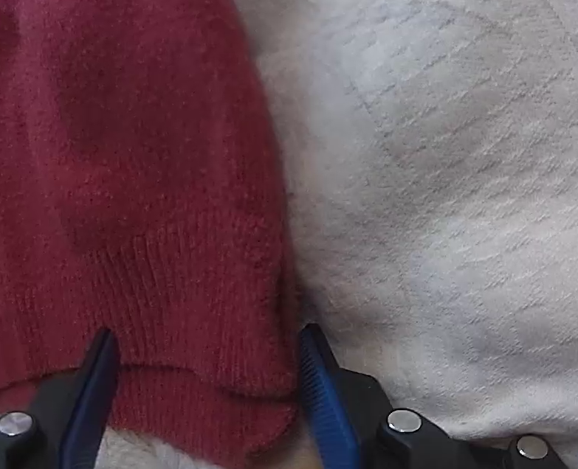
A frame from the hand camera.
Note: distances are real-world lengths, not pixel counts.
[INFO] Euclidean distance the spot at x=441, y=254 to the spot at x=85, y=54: 5.3in
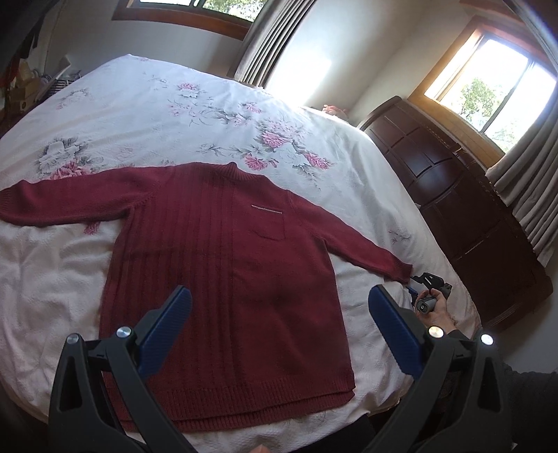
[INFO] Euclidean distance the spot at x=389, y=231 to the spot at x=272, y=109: 36.1in
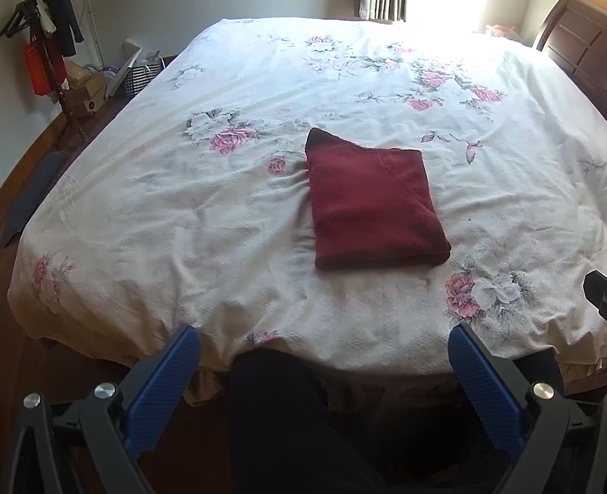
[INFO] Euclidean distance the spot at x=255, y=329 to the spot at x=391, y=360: 8.2in
